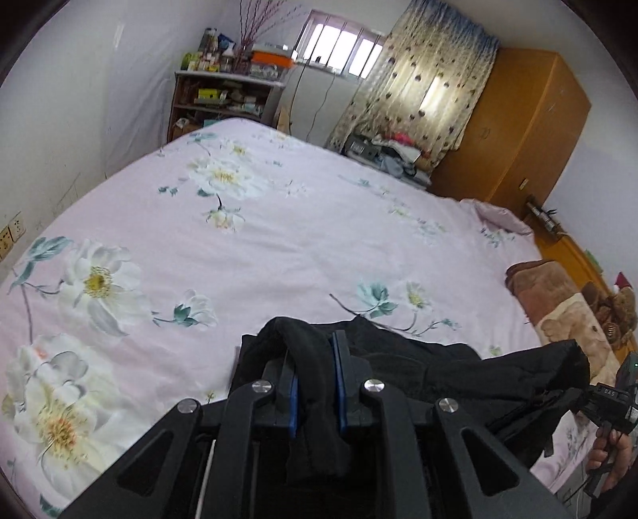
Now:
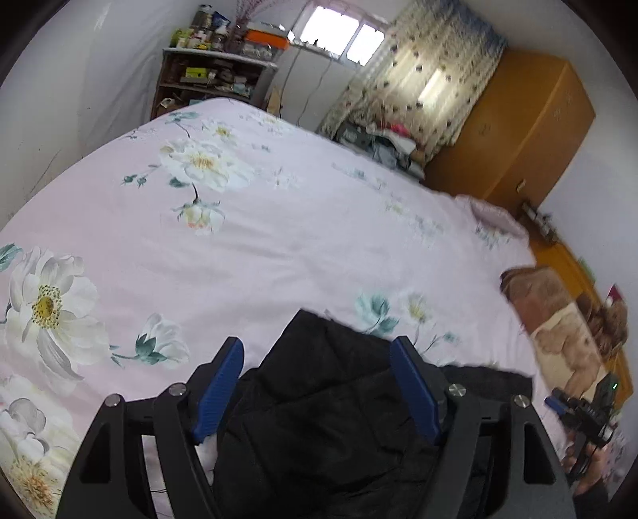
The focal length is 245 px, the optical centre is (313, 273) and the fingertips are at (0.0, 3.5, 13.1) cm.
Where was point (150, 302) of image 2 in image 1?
[186, 281]
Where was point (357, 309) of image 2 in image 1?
[358, 294]
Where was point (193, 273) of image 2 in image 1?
[220, 262]
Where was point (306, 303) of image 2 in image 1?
[314, 287]
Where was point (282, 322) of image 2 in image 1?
[292, 300]
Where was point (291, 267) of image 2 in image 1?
[302, 259]
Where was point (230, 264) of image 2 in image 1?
[251, 256]
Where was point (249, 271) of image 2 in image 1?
[266, 261]
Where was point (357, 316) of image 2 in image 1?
[358, 300]
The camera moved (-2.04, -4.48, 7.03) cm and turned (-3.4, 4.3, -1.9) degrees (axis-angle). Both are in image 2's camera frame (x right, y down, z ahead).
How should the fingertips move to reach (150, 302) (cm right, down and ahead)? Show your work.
Same point in image 1: (186, 281)
Lens distortion: too large to triangulate
Depth ≈ 22.7 cm
Right of the camera ≈ -18.1 cm
Down from the camera ≈ 3.2 cm
From the fingertips = (right, down, depth) - fingertips = (-18.1, 3.2, 22.7) - (0.0, 3.5, 13.1) = (-18.1, -0.3, 9.6) cm
Is that point where the fingertips would close? no
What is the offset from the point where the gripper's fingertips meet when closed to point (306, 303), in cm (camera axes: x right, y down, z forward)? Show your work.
Same point in image 1: (314, 287)
Lens distortion: small
Corrected for the turn = (314, 287) rotated by (3.4, -4.3, 1.9) degrees = (295, 272)
Disparity in y = 272 - 303 = -31 px
Pixels from centre = 272 - 273 = -1 px
Depth = (focal length · move down - pixels from centre · move ahead) / disparity = (245 · (-4.48) - (-1) · 7.03) / (-31) = (-1097.6 - (-7.03)) / (-31) = -1090.57 / (-31) = 35.2 cm
Right of the camera = (x - centre x) · depth / focal length = (306 - 313) · 35.2 / 245 = -1.0 cm
Down from the camera = (y - centre y) · depth / focal length = (303 - 273) · 35.2 / 245 = 4.3 cm
From the fingertips = (right, down, depth) - fingertips = (-1.0, 4.3, 35.2) - (0.0, 3.5, 13.1) = (-1.0, 0.8, 22.1) cm
Is that point where the fingertips would close? no
